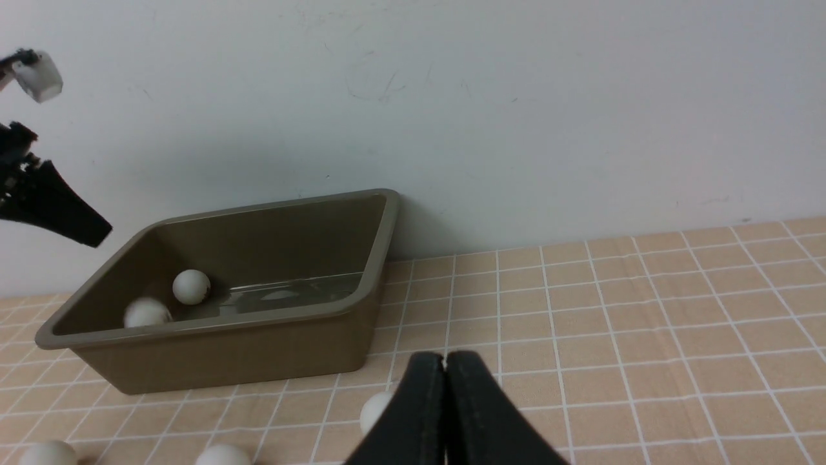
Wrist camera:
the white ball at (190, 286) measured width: 1.5 inches
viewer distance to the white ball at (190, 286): 25.8 inches
